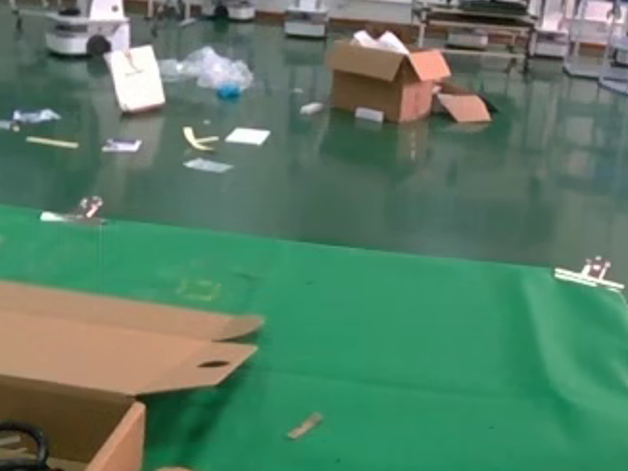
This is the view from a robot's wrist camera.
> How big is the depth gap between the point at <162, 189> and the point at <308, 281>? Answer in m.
2.46
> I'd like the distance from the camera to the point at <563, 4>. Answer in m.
5.78
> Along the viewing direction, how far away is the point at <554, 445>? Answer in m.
0.54
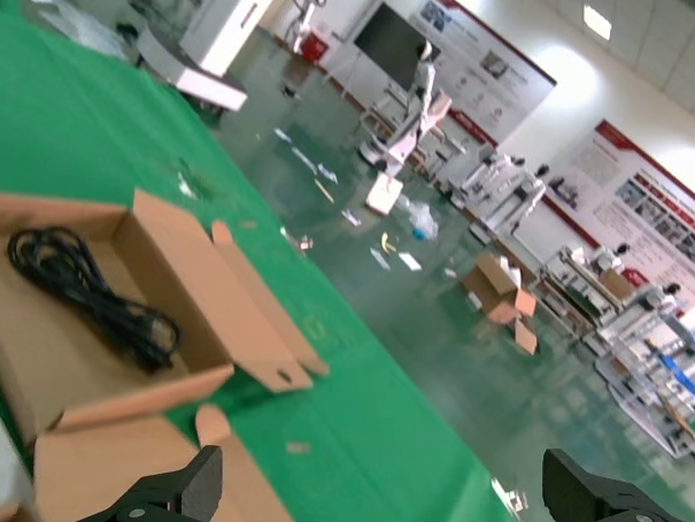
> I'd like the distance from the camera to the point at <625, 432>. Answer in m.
4.50
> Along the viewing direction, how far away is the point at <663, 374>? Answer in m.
5.27
